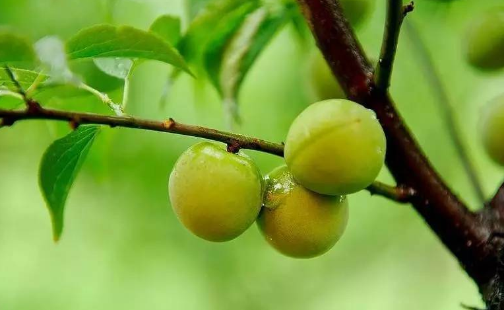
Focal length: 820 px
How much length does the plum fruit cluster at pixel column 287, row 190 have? 78 millimetres
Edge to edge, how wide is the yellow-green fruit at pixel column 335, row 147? 35 millimetres
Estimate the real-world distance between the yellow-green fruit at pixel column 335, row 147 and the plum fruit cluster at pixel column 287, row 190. 34 millimetres
